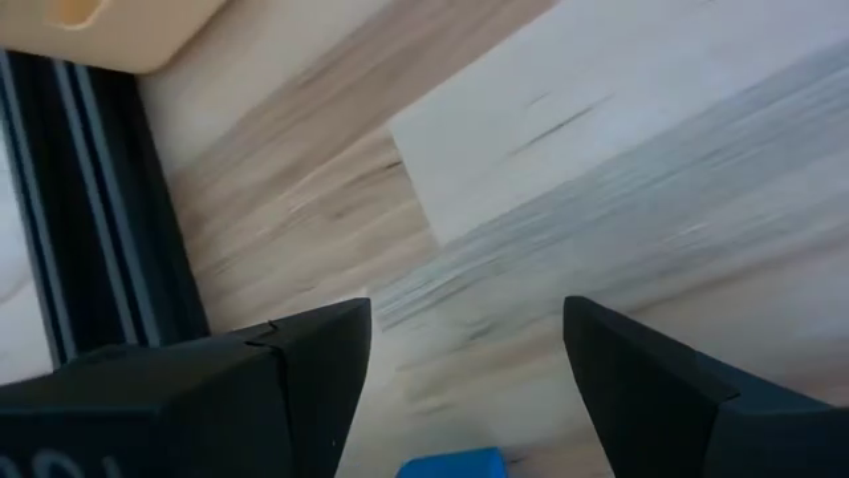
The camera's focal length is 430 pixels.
How much lateral travel brings the tool tip in line with the black frame rail at [80, 211]?
Left 15.5 centimetres
If we only count the gripper's forward direction, how far is the black frame rail at [80, 211] from the fingertips?
7.3 centimetres
vertical offset of the black frame rail at [80, 211] from the tool axis in the end effector's frame?
Up 0.7 centimetres
